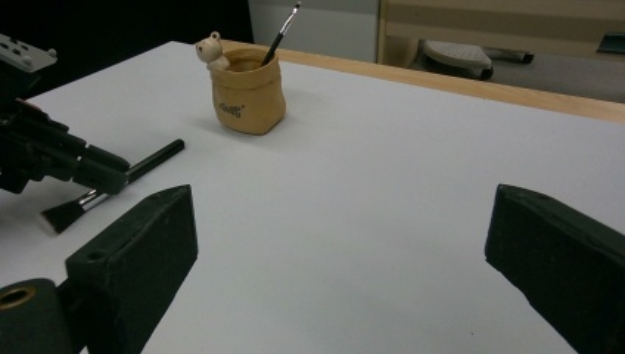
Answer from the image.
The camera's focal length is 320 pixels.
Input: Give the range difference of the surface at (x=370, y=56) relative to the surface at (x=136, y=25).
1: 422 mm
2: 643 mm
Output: 1
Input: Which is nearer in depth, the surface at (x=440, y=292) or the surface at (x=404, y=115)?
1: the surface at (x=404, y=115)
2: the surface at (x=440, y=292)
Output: 2
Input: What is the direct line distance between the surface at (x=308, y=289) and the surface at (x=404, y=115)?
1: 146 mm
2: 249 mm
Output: 2
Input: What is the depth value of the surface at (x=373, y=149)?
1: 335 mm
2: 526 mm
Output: 1
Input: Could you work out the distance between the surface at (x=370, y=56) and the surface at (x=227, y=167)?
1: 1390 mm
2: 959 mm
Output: 1
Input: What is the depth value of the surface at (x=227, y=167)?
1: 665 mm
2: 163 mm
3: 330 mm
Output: 3
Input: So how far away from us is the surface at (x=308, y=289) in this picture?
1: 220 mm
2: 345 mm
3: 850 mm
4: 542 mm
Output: 1
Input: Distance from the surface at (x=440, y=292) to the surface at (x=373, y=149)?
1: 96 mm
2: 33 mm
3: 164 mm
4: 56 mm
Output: 3
